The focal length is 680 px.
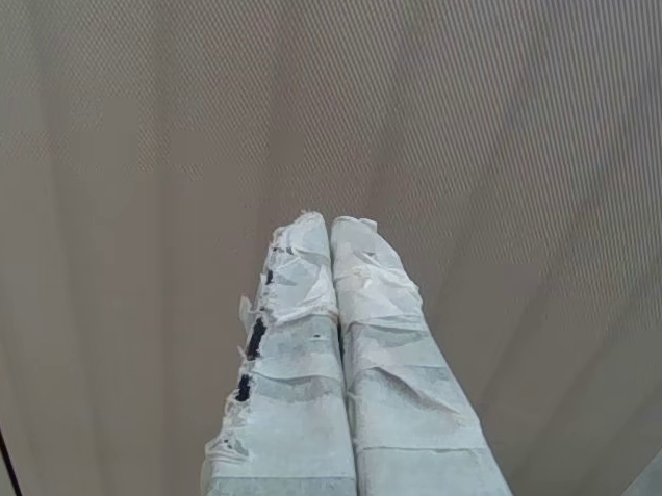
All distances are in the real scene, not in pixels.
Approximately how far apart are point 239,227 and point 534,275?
13.0 centimetres

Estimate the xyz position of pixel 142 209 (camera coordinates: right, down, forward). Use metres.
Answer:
(-0.079, -0.016, 0.271)

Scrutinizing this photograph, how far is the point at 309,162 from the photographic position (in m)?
0.257

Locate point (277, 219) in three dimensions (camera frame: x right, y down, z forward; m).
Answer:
(-0.023, -0.012, 0.276)

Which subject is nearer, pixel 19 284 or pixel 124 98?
pixel 124 98

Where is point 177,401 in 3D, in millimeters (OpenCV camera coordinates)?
(-85, 85, 359)

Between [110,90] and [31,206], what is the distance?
0.226 ft

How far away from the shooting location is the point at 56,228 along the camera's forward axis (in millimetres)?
276

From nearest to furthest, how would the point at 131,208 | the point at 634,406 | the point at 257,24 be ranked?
the point at 257,24 < the point at 131,208 < the point at 634,406

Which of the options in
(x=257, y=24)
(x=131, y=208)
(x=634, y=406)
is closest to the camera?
(x=257, y=24)

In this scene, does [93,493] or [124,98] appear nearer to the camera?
[124,98]

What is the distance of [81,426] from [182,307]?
127 millimetres

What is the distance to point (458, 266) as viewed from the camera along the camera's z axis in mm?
295

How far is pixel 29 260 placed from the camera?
0.947ft

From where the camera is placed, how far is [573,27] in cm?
22.6

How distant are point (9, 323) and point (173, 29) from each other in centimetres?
18.0

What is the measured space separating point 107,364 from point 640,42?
0.275m

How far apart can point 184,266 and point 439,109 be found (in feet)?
0.419

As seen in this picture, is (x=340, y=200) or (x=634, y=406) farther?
(x=634, y=406)

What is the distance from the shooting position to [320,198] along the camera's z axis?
0.881ft

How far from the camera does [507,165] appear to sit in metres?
0.261

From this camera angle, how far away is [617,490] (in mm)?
426

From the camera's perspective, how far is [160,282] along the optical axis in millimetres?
299
